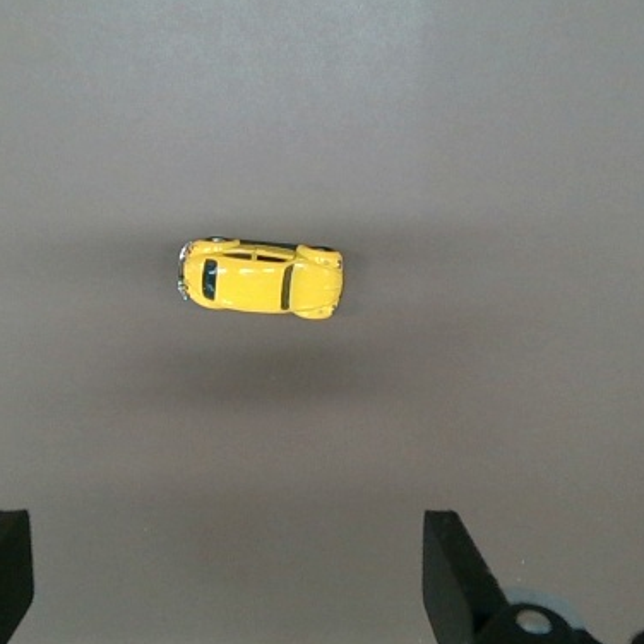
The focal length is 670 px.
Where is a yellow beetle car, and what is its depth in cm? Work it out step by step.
Pixel: (226, 273)
Edges: (180, 269), (340, 285)
Span in pixels = sqrt((340 - 180)**2 + (285 - 269)**2) = 161 px
Physical span ~ 10.5 cm
Depth = focal length * physical span / span in pixels = 670 * 10.5 / 161 = 43.7 cm
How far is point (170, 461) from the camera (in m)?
0.49
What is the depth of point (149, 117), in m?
0.43
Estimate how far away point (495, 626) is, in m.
0.10
